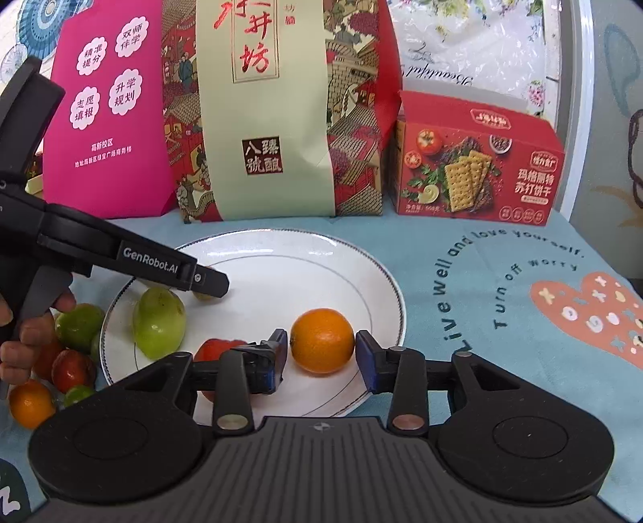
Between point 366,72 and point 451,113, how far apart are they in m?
0.108

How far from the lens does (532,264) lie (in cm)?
25.9

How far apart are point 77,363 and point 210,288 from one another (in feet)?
0.357

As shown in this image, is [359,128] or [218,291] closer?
[218,291]

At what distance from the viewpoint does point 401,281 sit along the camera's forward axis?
0.246 meters

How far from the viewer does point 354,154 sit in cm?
30.6

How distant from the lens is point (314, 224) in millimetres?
332

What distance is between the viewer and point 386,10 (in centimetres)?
25.3

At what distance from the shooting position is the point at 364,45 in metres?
0.259

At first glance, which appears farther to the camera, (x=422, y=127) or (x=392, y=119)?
(x=392, y=119)

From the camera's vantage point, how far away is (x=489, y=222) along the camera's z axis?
33.3 cm

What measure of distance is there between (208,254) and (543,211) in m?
0.410

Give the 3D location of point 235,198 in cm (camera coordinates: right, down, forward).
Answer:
(-10.0, -7.3, 33.0)

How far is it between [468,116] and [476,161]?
0.056 metres

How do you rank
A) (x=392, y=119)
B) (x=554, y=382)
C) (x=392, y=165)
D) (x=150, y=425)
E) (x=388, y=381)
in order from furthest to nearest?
(x=392, y=165) > (x=392, y=119) > (x=554, y=382) > (x=388, y=381) > (x=150, y=425)

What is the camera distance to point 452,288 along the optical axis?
23.6 centimetres

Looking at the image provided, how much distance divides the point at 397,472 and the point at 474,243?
0.974 feet

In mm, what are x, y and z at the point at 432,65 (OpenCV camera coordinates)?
(174, -313, 380)

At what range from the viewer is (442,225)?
325 mm

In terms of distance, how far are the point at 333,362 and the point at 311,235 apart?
14.4 centimetres

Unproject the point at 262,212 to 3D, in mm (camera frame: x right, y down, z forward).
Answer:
(-71, -58, 342)

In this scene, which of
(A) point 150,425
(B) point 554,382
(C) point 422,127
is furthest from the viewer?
(C) point 422,127

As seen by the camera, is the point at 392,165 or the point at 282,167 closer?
the point at 282,167
